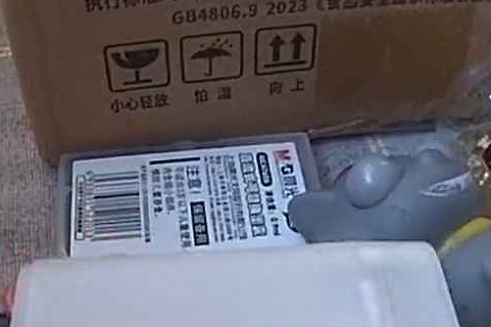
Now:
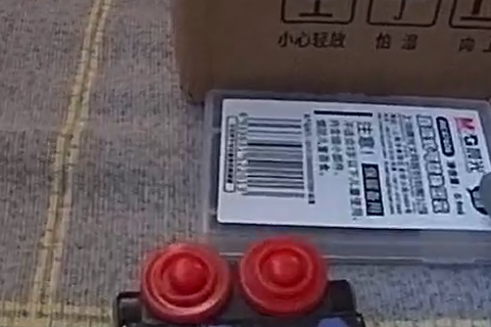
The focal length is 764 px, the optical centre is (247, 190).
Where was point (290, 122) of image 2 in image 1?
[129, 174]
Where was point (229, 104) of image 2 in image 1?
[78, 165]
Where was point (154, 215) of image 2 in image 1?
[23, 265]
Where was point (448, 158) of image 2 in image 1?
[266, 188]
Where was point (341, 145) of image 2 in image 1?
[173, 189]
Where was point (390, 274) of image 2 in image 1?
hidden
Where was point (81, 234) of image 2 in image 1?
out of view
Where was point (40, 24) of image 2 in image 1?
out of view
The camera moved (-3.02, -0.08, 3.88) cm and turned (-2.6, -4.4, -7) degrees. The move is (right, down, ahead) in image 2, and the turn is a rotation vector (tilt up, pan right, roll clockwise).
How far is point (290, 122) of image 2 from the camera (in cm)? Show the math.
Same point in image 1: (129, 174)
Lens distortion: small
With the camera's turn undone = (129, 174) rotated by (2.6, 4.4, 7) degrees = (193, 129)
Shift in x = 193 − 290 = -97 px
Pixels from centre = 193 − 247 = -54 px
Depth = (focal length × move right − pixels from centre × move ahead) / shift = (764 × (-3.02) − (-54) × 3.88) / (-97) = (-2307.28 − (-209.52)) / (-97) = -2097.76 / (-97) = 21.6 cm
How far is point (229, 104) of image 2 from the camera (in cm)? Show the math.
Same point in image 1: (78, 165)
Lens distortion: small
With the camera's turn undone = (78, 165) rotated by (2.6, 4.4, 7) degrees = (144, 114)
Shift in x = 144 − 229 = -85 px
Pixels from centre = 144 − 247 = -103 px
Depth = (focal length × move right − pixels from centre × move ahead) / shift = (764 × (-3.02) − (-103) × 3.88) / (-85) = (-2307.28 − (-399.64)) / (-85) = -1907.64 / (-85) = 22.4 cm
